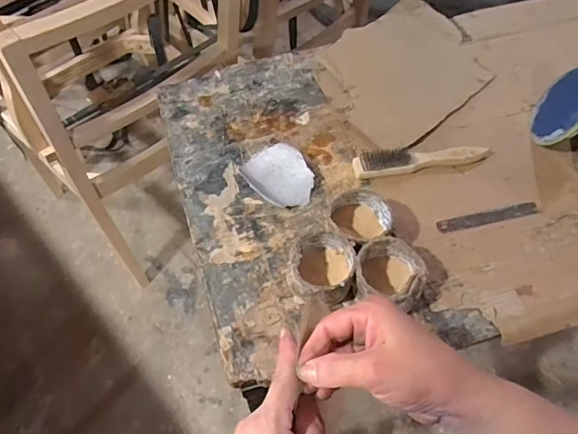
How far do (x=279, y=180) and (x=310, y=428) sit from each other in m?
0.43

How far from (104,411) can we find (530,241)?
3.778ft

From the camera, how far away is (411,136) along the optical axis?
0.72 metres

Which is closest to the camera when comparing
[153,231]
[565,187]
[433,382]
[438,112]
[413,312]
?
[433,382]

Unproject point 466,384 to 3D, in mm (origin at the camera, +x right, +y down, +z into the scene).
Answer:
(107, 101, 287)

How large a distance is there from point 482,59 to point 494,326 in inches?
20.06

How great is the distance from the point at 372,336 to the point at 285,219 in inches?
14.14

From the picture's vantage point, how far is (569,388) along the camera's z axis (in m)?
1.33

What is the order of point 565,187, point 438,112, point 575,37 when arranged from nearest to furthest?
point 565,187
point 438,112
point 575,37

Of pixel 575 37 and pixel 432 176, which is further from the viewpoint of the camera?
pixel 575 37

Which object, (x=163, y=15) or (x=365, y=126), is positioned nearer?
(x=365, y=126)

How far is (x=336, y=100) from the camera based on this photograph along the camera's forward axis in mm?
793

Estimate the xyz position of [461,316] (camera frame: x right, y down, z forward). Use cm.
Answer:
(20.8, 12.0, 57.5)

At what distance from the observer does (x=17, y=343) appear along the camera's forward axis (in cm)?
139.5

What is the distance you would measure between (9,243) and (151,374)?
2.409 ft

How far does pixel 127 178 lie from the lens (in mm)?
1228

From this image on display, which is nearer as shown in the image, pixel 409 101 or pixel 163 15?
pixel 409 101

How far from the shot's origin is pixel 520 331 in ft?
1.85

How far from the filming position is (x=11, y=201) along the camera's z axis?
1.71 metres

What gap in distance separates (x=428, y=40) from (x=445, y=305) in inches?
20.87

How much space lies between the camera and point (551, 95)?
721 mm

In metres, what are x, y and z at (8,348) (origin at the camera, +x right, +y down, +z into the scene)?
(-0.840, 0.395, 1.385)

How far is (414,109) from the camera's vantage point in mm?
770
